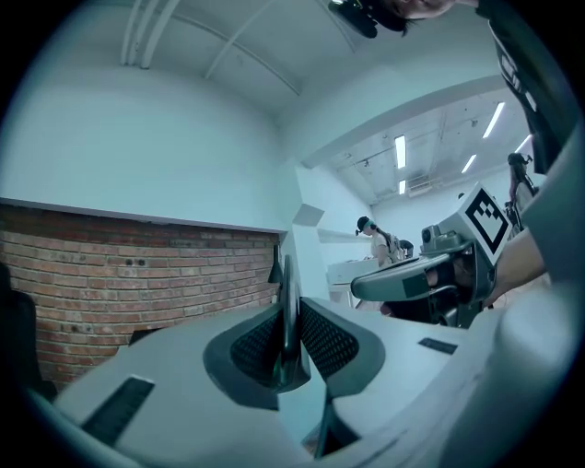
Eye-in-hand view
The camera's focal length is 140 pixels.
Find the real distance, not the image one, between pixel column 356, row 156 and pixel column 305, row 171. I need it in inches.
80 inches.
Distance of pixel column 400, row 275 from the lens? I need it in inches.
4 inches.
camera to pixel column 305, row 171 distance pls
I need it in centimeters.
132 centimeters.
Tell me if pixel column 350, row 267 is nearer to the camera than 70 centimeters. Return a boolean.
False
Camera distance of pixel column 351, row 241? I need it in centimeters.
302 centimeters.
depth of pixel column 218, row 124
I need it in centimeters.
87 centimeters.
